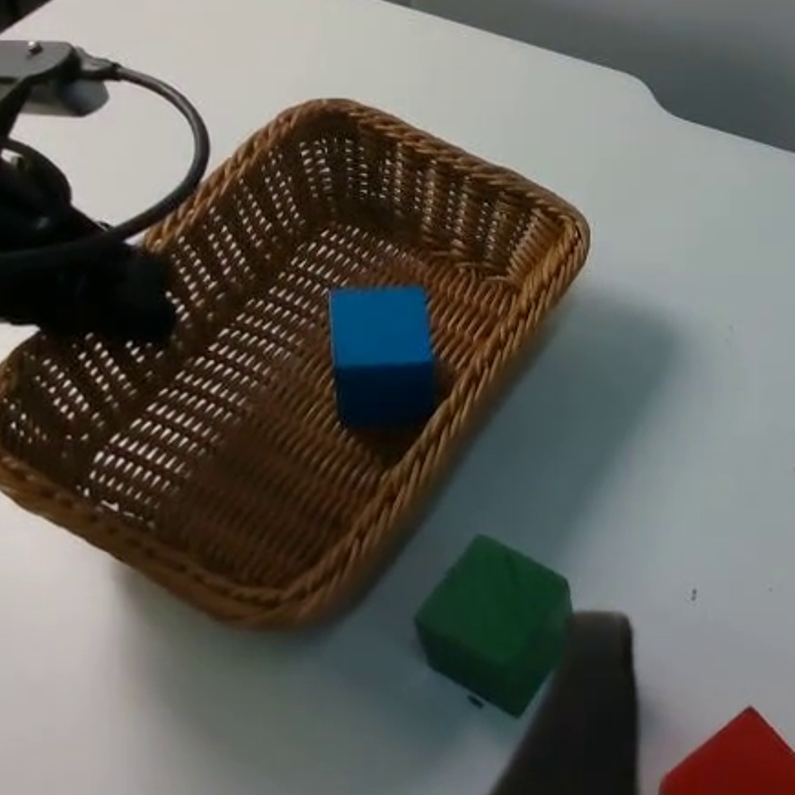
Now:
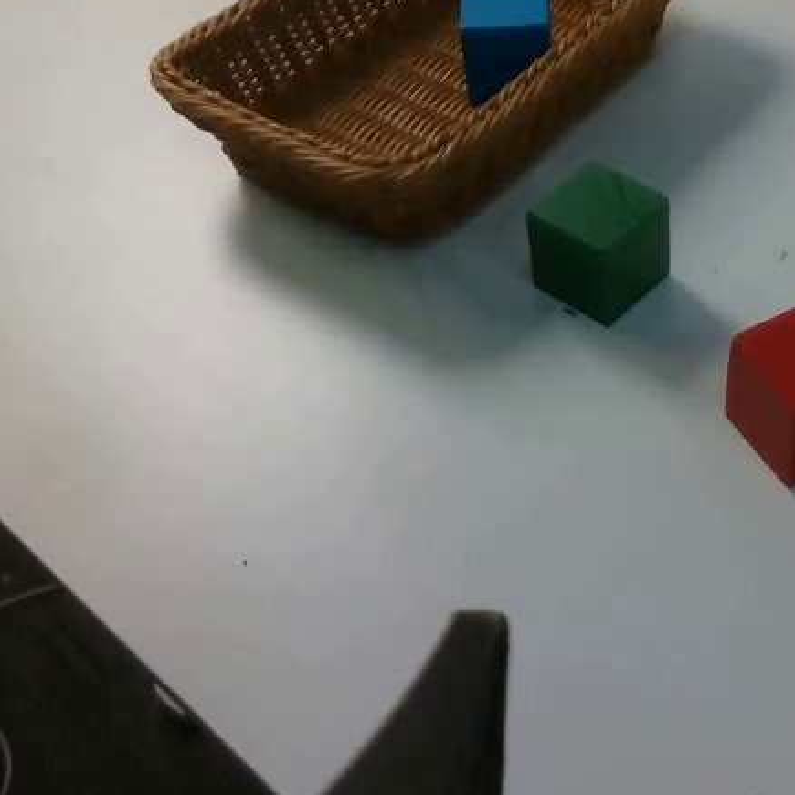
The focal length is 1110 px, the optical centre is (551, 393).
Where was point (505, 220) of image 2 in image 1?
[390, 575]
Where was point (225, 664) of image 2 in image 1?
out of view
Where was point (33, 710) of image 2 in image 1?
out of view
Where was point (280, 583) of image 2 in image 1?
out of view
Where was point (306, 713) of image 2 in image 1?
out of view
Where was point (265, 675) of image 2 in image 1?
out of view
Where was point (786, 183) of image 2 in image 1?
[684, 492]
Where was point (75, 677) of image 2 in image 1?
out of view
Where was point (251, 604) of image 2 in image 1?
out of view
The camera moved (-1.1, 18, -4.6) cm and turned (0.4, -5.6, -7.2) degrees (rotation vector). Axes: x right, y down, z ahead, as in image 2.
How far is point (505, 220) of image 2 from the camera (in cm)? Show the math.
Match in image 1: (390, 575)
Lens distortion: small
Without the rotation = (390, 575) rotated by (-0.4, 5.6, 7.2) degrees = (477, 566)
Shift in y = 566 - 220 = 346 px
Pixels from centre = 566 - 393 = 173 px
Depth = (focal length · move down - pixels from centre · move ahead) / shift = (1110 · 18 - 173 · (-4.6)) / 346 = (19980 - (-795.8)) / 346 = 20775.8 / 346 = 60.0 cm
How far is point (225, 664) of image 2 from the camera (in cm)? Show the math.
Match in image 1: out of view, so can't triangulate
Depth ≈ 43.5 cm
